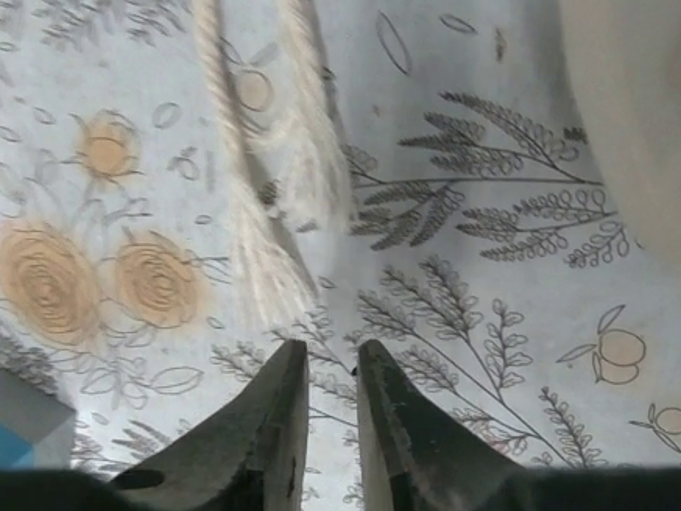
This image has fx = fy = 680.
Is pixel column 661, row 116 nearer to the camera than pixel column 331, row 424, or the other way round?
Pixel column 661, row 116
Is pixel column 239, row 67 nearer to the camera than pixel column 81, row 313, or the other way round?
Pixel column 239, row 67
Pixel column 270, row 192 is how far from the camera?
163 millimeters
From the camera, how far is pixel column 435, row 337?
160 millimeters
